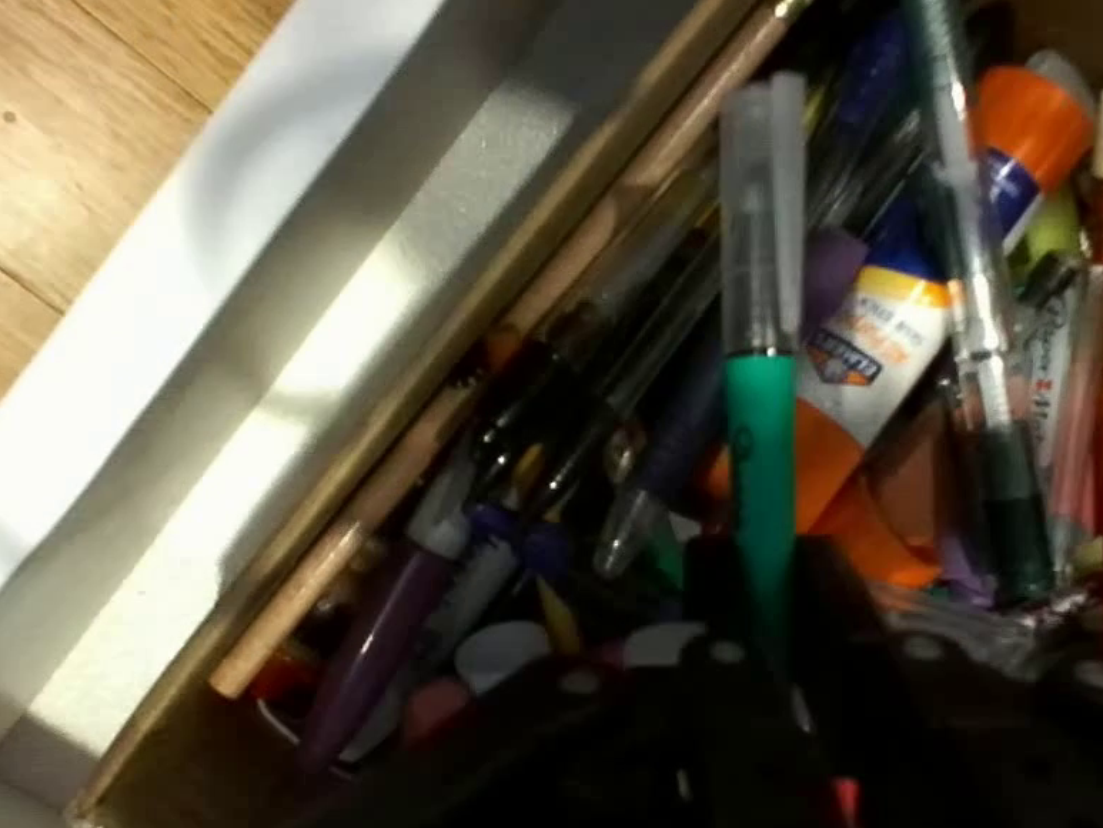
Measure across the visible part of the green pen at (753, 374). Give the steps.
Actual size ≈ 1.0 cm
Opposite edges: (724, 374), (794, 374)
Size in pixels = 794 - 724 = 70 px
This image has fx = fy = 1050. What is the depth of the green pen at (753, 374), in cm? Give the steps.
Distance = focal length * actual size / size in pixels = 1050 * 1.0 / 70 = 15.0 cm
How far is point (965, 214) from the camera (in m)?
0.195
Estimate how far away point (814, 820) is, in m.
0.091
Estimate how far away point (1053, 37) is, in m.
0.211
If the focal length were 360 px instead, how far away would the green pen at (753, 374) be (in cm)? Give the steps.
Distance = focal length * actual size / size in pixels = 360 * 1.0 / 70 = 5.1 cm
